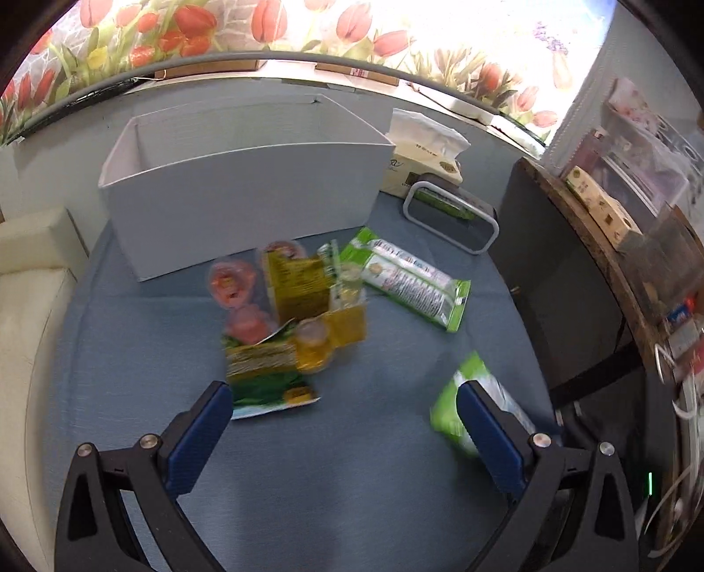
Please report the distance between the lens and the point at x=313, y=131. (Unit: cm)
37.8 cm
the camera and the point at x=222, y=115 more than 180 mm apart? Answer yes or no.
Yes
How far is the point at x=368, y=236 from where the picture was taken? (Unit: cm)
32.1 cm
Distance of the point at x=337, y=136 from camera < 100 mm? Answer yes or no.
No
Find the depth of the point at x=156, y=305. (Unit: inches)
8.5 in
